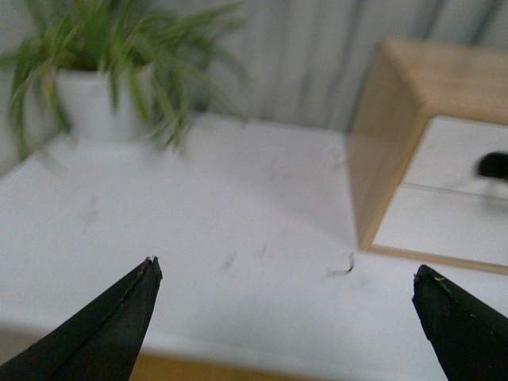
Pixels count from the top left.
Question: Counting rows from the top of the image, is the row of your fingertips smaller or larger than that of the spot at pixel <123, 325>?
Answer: The row number is smaller for the fingertips.

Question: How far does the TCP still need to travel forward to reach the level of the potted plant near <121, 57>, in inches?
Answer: Roughly 15.8 inches ahead of the tips.

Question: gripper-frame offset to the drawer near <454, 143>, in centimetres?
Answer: It's 18.3 centimetres right, 3.8 centimetres down and 20.6 centimetres forward.

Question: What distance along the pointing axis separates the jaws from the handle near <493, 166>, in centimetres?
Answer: 20.3 centimetres along the approach axis.

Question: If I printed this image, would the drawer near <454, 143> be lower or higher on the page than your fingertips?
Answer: In the image, the drawer near <454, 143> appears higher than the fingertips.

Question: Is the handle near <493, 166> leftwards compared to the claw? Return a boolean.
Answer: False

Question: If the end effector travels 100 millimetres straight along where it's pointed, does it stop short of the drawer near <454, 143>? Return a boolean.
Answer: True

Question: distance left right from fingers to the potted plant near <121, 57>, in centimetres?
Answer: Approximately 19.5 centimetres left.

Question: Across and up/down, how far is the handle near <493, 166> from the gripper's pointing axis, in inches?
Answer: The in-plane displacement from the gripper axis to the handle near <493, 166> amounts to 8.9 inches right and 2.4 inches down.

